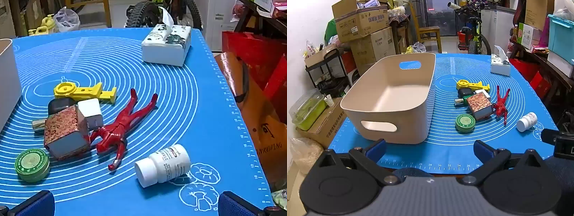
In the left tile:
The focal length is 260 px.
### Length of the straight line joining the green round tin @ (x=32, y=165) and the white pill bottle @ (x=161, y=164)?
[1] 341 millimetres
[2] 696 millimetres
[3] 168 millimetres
3

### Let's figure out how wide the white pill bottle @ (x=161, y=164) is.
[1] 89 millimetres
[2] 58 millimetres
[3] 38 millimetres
3

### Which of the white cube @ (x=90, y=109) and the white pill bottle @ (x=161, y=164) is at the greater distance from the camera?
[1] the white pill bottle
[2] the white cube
2

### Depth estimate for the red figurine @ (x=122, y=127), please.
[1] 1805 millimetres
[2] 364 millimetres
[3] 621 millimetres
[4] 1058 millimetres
2

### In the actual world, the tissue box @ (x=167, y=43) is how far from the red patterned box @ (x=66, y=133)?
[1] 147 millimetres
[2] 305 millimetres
2

